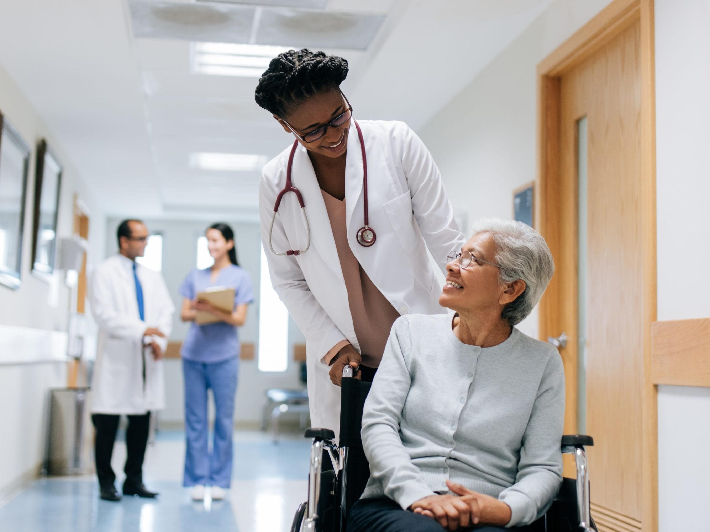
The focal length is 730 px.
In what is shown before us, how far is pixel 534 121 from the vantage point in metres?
3.67

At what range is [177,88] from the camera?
4.72 m

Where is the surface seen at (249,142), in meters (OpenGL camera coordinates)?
(-0.87, 1.02, -6.01)

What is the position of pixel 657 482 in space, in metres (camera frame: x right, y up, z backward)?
(1.04, -0.75, -2.55)

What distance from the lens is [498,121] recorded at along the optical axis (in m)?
4.11

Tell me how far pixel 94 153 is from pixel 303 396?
3.24m

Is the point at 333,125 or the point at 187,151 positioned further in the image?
the point at 187,151

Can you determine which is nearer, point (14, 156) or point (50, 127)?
point (14, 156)

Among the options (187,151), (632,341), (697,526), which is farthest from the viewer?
(187,151)

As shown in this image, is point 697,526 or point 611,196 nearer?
point 697,526

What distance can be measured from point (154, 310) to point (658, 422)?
2.98 meters

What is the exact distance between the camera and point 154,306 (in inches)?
176

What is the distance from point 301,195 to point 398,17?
6.60ft

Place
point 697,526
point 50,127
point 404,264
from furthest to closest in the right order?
point 50,127 > point 697,526 > point 404,264

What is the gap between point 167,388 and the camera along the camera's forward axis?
8.64 metres

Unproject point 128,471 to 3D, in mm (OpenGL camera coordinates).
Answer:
(-1306, -1181, -4177)

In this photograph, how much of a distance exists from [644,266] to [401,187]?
3.81 feet

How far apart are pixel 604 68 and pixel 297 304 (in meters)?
1.93

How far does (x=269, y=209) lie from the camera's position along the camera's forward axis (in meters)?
1.96

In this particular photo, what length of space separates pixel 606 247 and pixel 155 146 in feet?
13.6

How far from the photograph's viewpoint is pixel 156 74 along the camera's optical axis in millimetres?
4461

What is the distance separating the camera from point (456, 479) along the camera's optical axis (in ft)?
5.03

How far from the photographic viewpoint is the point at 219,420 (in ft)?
13.6
